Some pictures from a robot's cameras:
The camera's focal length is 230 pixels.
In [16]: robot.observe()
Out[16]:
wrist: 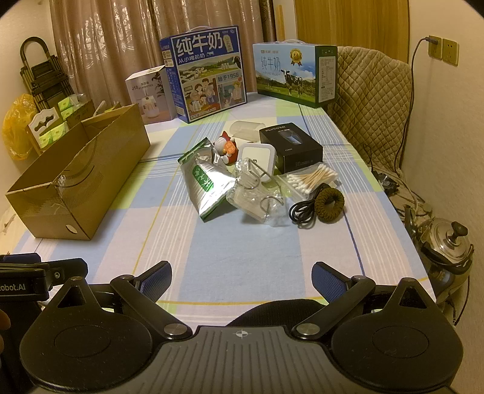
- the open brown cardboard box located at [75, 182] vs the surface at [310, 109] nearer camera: the open brown cardboard box located at [75, 182]
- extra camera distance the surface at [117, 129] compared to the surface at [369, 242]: 13.9 centimetres
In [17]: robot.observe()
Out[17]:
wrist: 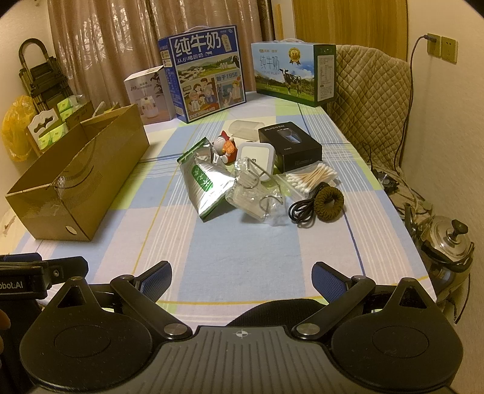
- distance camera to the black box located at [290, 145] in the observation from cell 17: 38.3 centimetres
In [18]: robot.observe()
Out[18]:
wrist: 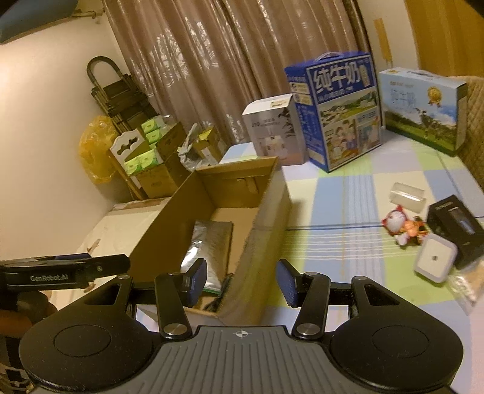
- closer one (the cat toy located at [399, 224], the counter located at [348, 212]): the cat toy
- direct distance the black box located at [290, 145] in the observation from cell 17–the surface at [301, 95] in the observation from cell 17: 36.3 centimetres
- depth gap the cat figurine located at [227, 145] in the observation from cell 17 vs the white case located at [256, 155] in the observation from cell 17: 6.3 centimetres
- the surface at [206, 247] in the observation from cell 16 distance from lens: 29.9 centimetres
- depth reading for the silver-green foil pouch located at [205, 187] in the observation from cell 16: 34.8 centimetres
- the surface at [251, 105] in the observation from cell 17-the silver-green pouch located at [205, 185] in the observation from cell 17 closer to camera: the silver-green pouch located at [205, 185] in the observation from cell 17
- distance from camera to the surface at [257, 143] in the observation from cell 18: 63.0 centimetres
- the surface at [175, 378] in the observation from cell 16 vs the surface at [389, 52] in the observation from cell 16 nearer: the surface at [175, 378] in the observation from cell 16
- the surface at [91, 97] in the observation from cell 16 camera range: 152.1 centimetres
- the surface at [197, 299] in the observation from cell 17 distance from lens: 24.2 centimetres
